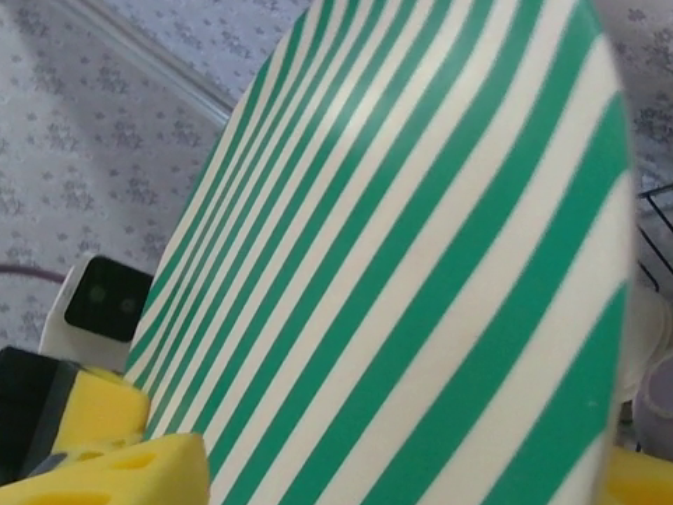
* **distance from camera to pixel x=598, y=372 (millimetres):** 71
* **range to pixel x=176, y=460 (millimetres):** 82
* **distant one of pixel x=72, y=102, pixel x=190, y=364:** pixel x=72, y=102
